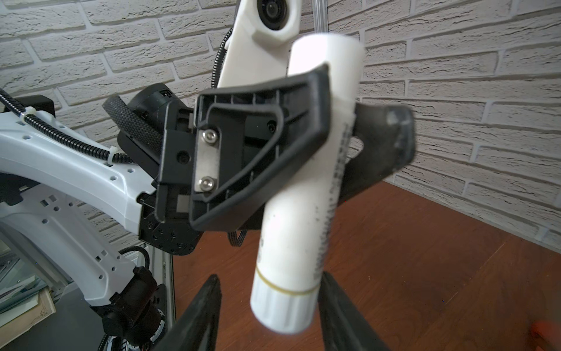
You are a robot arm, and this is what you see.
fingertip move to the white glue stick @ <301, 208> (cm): 1.0 right, then 5.2 up, then 1.4 back
